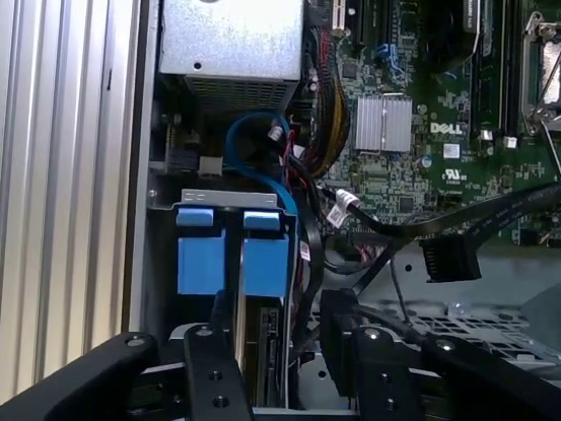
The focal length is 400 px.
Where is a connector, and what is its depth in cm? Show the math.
Location: (450, 254)
Endpoints: (425, 264), (476, 254)
Apparent size = √((476 − 425)² + (264 − 254)²) = 52 px
Actual size ≈ 1.5 cm
Depth = focal length × actual size ÷ apparent size = 400 × 1.5 ÷ 52 = 11.5 cm
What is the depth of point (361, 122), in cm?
31.5
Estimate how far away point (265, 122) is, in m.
0.25
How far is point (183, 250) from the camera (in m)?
0.18
